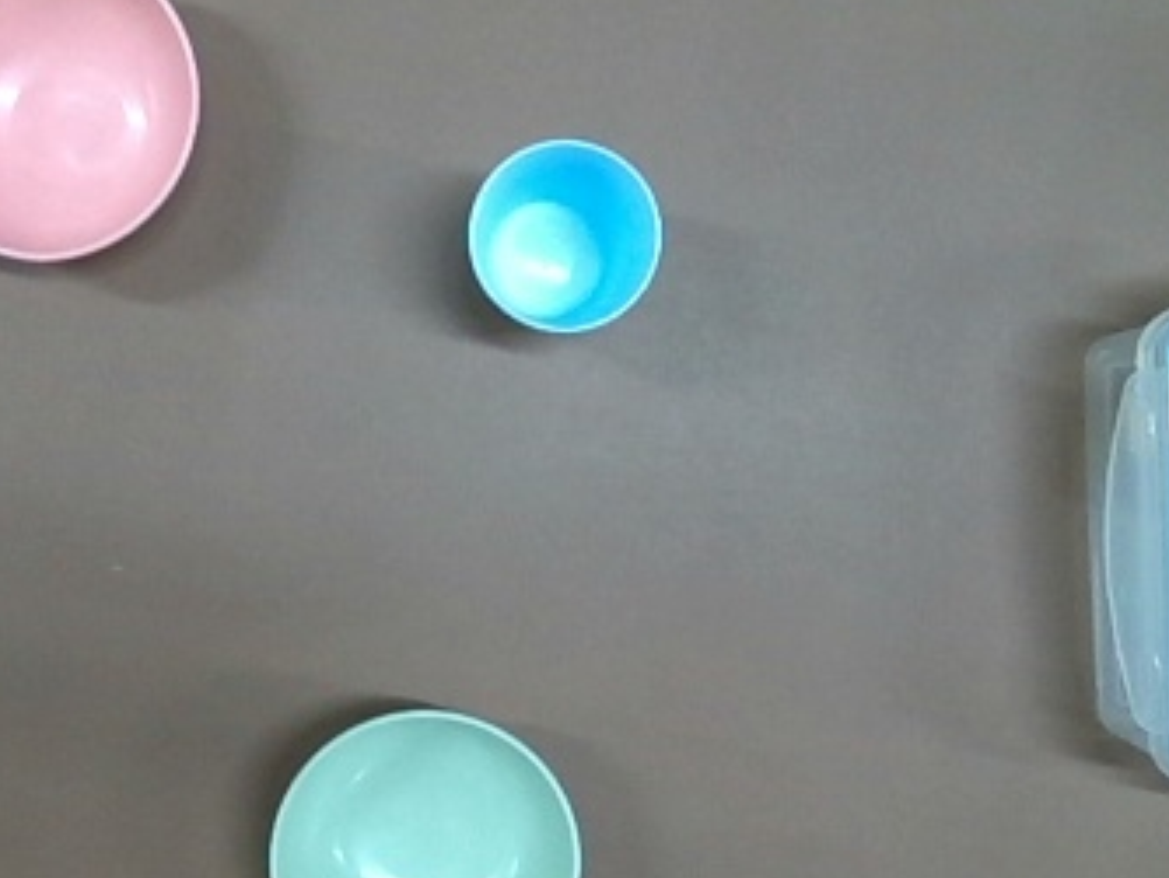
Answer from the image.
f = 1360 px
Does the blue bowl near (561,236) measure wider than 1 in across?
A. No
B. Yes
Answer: B
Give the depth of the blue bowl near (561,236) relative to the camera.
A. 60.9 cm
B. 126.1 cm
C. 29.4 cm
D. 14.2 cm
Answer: A
